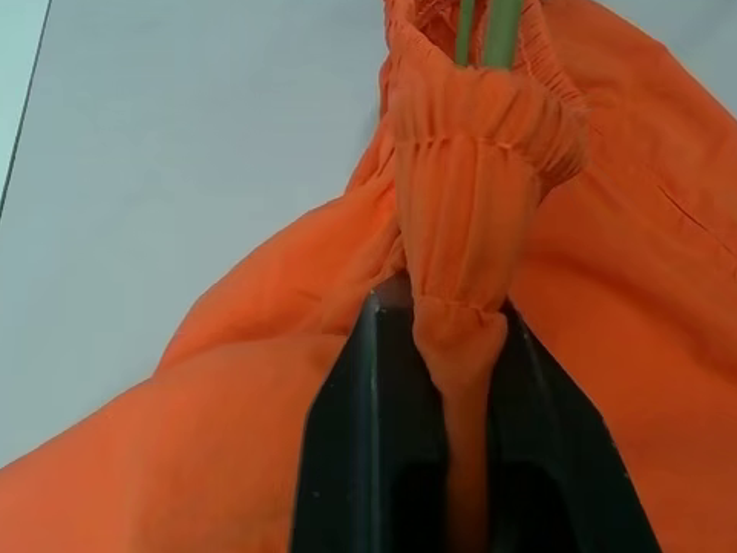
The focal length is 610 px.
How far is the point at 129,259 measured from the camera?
277 mm

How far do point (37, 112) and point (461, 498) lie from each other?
35.4 centimetres

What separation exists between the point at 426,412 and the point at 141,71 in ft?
1.07

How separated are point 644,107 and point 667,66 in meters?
0.02

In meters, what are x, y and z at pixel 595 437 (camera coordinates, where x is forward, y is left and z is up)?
(0.063, -0.024, -0.017)

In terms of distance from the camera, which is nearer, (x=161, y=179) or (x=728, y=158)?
(x=728, y=158)

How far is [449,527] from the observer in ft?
0.21

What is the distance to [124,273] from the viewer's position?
275 mm

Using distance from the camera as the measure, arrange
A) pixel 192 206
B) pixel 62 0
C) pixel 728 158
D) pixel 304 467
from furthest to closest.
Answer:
pixel 62 0 > pixel 192 206 > pixel 728 158 > pixel 304 467

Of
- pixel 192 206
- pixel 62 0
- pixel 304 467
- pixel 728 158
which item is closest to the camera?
pixel 304 467

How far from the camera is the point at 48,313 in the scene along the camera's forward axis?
275 mm

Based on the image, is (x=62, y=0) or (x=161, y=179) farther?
(x=62, y=0)

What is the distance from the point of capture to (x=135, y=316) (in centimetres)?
26.4

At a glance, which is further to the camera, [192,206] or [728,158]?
[192,206]

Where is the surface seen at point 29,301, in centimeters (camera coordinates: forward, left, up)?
(28.0, 15.8, -1.1)

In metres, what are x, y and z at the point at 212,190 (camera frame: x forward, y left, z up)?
(0.284, 0.074, 0.040)

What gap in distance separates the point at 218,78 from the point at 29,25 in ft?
0.50

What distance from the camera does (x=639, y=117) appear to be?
210mm

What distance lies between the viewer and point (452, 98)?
0.06 metres

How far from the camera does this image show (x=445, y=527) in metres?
0.06

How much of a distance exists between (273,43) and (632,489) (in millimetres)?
304

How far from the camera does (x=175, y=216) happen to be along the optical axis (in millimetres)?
282

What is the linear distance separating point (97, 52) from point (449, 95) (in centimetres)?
34.5
